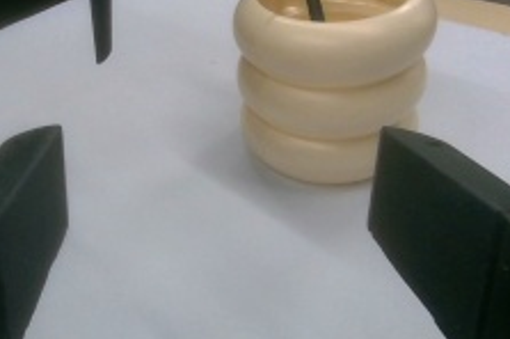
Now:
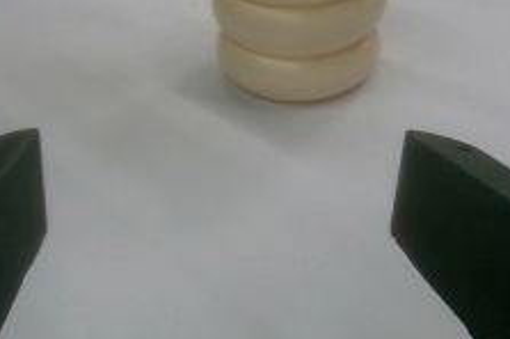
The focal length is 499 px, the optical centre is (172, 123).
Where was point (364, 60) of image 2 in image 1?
hidden
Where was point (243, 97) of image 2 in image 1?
[269, 174]
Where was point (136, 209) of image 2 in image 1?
[156, 311]
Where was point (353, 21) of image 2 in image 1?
[390, 103]
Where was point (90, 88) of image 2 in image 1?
[106, 159]
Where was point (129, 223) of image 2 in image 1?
[149, 328]
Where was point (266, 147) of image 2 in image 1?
[296, 237]
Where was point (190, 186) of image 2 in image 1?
[215, 283]
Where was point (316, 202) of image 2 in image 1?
[355, 309]
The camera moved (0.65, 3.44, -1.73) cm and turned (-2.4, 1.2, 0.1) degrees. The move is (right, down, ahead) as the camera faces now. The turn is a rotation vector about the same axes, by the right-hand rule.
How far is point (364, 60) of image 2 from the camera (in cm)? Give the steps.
Match in image 1: hidden, so can't triangulate
Estimated depth ≈ 29.3 cm
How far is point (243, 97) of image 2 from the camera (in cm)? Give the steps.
Match in image 1: (269, 174)
Lens distortion: small
Corrected for the turn = (269, 174) rotated by (2.4, -1.2, -0.1) degrees = (258, 153)
Disparity in y = 153 - 97 = 56 px
Pixels from centre = 153 - 123 = 30 px
Depth = (focal length · move down - pixels from centre · move ahead) / disparity = (499 · 3.44 - 30 · (-1.73)) / 56 = (1716.56 - (-51.9)) / 56 = 1768.46 / 56 = 31.6 cm
